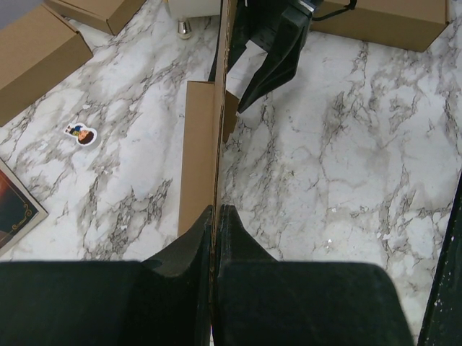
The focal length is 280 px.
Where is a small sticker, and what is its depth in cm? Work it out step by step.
Pixel: (85, 135)
Edges: (76, 141), (85, 125)
Apparent size = √((85 − 76)² + (141 − 125)²) = 18 px
True size ≈ 2.6 cm
Distance = focal length × true size / apparent size = 280 × 2.6 / 18 = 40.4 cm
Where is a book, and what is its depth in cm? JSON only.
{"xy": [22, 213], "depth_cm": 36.7}
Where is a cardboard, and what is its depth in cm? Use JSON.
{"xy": [406, 24], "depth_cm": 44.6}
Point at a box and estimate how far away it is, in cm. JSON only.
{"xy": [44, 50], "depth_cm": 41.3}
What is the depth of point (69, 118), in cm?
43.3
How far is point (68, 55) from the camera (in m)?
0.43
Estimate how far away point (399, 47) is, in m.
0.49
